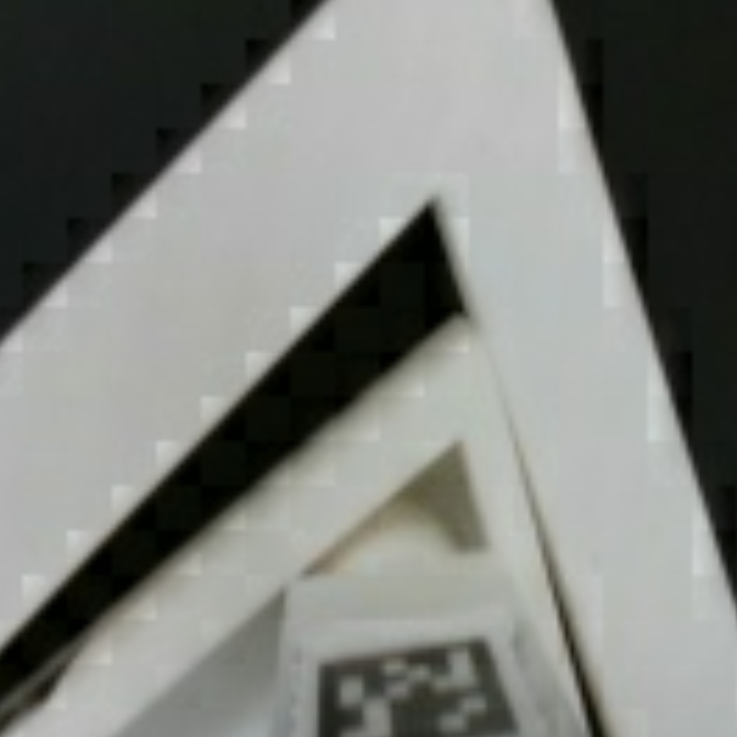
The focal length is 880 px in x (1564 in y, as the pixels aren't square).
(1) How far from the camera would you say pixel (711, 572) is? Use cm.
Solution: 12.7 cm
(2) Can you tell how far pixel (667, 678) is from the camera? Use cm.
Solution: 12.8 cm
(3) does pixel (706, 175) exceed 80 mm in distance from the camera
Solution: yes
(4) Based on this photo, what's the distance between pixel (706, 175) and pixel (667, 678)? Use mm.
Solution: 52 mm
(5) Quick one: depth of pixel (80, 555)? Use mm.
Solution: 127 mm
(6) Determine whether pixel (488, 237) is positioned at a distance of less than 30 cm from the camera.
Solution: yes
